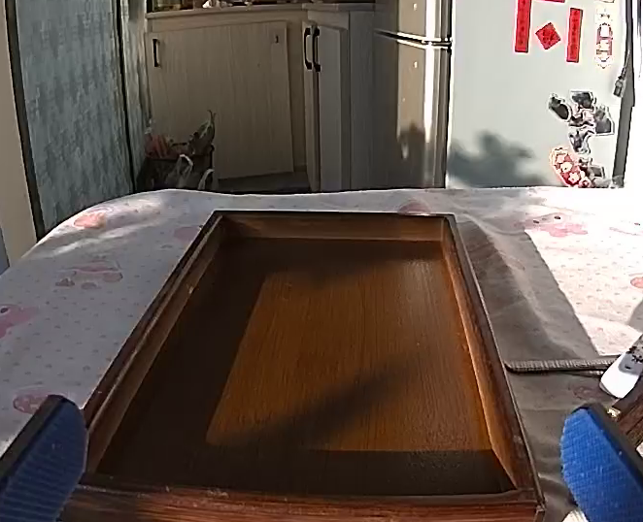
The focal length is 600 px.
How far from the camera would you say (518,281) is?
0.374 metres

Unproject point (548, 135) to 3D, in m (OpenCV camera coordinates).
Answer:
(0.406, -0.222, 0.997)

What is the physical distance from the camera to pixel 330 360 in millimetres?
291

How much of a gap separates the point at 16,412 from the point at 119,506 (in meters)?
0.107

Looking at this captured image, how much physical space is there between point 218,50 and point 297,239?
1848 millimetres

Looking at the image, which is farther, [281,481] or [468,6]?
[468,6]

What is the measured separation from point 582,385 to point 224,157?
6.761ft

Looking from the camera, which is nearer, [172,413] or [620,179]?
[172,413]

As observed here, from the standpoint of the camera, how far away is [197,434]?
0.240m

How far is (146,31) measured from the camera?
6.598 ft

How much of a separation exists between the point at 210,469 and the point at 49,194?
3.114 ft

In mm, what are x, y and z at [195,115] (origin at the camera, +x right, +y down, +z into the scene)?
(-469, -538, 2143)

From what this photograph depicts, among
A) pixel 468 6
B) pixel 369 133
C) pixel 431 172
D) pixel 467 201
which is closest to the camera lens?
pixel 467 201

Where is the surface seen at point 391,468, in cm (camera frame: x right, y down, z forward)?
(2.7, 8.1, 22.2)

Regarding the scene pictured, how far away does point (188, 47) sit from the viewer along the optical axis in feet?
6.739

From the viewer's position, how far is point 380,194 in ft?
1.762

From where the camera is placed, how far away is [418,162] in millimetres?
1018

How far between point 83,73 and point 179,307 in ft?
3.756

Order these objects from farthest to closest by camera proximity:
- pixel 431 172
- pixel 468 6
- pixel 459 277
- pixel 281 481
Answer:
1. pixel 431 172
2. pixel 468 6
3. pixel 459 277
4. pixel 281 481

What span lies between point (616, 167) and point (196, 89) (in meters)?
1.552

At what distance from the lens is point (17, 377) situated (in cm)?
28.8

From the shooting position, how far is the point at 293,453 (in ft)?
0.758

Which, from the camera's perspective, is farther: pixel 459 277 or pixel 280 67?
pixel 280 67
